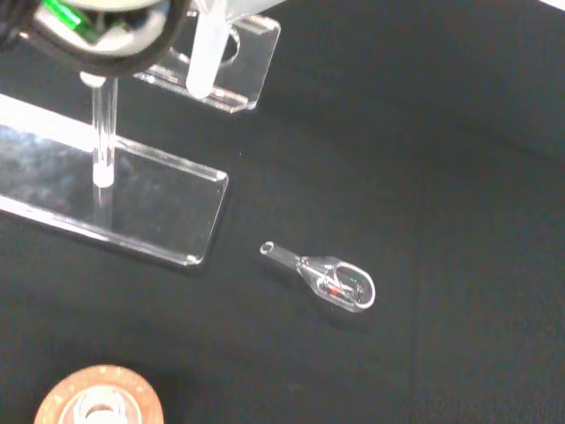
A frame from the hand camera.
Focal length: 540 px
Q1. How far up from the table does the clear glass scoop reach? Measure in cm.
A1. 2.2 cm.

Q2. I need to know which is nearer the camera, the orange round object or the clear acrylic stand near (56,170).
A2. The orange round object.

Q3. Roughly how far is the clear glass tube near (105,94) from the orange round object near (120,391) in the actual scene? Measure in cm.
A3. 19.5 cm.

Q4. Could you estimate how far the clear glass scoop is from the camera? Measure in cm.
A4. 46.8 cm.

